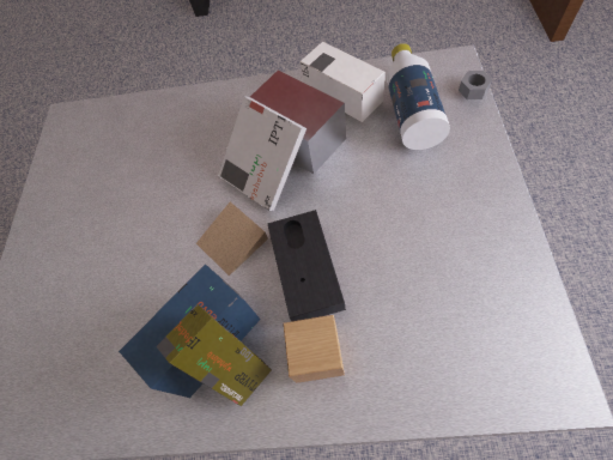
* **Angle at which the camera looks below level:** 62°
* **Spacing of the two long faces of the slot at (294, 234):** 0.02 metres
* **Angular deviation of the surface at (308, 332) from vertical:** 90°
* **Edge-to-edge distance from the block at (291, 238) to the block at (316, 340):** 0.01 metres
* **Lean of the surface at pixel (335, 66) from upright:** 90°
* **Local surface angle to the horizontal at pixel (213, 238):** 16°
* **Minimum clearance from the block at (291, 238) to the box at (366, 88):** 0.18 metres
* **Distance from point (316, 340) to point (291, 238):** 0.15 metres
